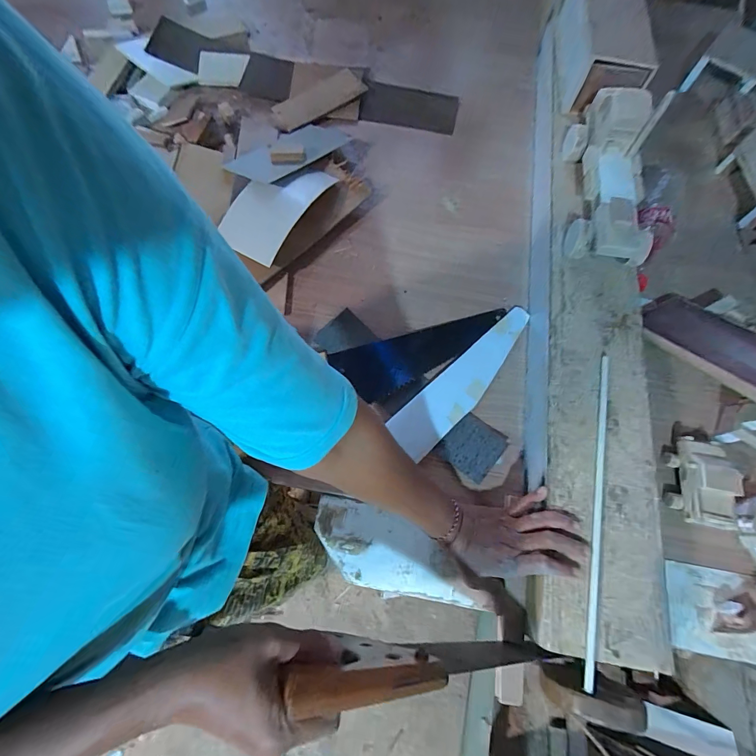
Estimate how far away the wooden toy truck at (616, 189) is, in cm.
49.4
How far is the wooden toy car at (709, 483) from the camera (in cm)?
44.5
